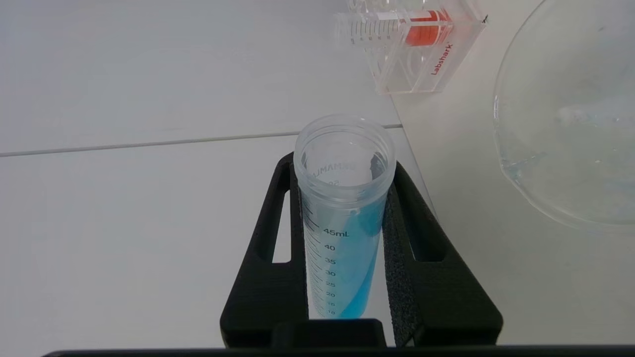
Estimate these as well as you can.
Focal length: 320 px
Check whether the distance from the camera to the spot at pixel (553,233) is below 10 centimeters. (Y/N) N
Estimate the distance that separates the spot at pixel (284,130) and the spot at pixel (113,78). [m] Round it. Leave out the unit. 0.23
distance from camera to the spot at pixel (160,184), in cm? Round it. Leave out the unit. 36
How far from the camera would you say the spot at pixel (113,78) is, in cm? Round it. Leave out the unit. 42
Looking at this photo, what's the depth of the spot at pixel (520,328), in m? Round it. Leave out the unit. 0.29
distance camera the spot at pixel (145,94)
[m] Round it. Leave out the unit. 0.41
